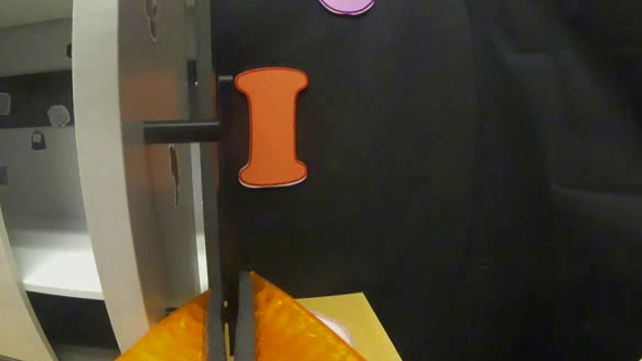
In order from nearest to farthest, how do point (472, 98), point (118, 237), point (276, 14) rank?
point (118, 237), point (276, 14), point (472, 98)

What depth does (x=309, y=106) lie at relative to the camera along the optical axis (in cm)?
48.1

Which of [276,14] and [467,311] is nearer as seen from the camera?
[276,14]

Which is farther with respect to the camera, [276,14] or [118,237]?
[276,14]

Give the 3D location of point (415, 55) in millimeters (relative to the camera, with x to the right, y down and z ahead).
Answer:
(163, -218, 525)

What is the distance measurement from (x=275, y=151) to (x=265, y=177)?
43 mm

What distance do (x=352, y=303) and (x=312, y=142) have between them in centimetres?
28.2

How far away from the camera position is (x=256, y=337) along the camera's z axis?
10.0 cm

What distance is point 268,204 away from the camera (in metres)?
0.50

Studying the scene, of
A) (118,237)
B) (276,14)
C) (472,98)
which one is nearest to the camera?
(118,237)

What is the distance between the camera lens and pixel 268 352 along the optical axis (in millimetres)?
94

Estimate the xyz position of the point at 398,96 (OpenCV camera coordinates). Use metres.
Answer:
(0.127, -0.143, 0.532)

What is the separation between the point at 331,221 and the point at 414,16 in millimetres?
393

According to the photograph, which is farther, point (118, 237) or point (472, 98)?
point (472, 98)

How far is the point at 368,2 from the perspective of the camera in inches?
18.56

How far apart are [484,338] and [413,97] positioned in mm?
661

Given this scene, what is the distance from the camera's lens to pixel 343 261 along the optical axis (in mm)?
564

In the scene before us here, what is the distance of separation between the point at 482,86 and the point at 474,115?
64mm

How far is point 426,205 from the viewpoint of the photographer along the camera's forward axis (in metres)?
0.61

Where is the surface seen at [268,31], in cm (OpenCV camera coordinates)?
(-6.2, -22.7, 43.2)

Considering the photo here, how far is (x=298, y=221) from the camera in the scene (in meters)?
0.52

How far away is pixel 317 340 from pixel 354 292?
51.6 centimetres

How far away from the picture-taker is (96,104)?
8.3 centimetres
